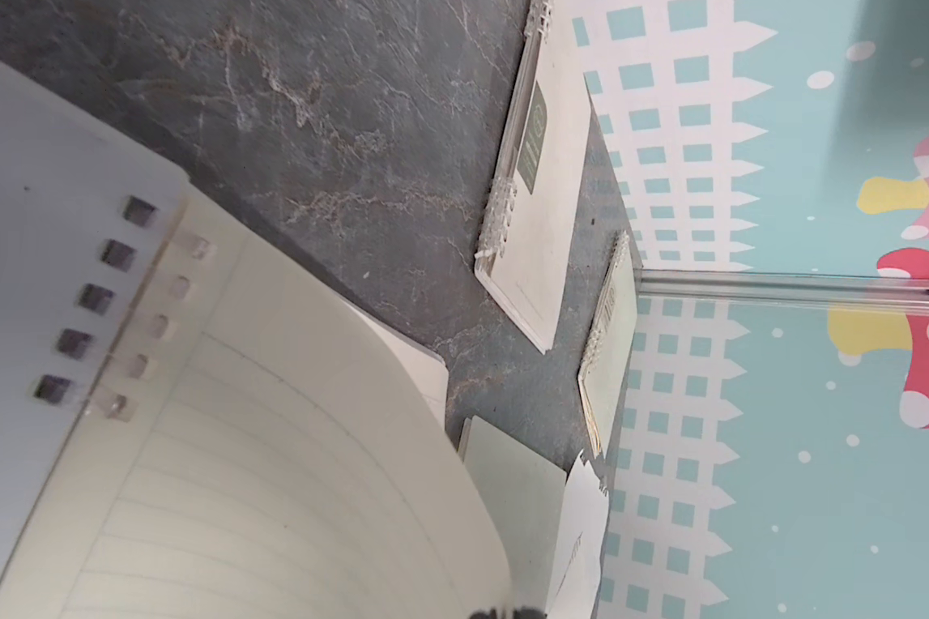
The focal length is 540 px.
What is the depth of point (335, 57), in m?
0.204
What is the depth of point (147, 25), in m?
0.141
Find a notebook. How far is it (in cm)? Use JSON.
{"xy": [536, 183], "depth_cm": 36.3}
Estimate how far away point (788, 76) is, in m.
0.485
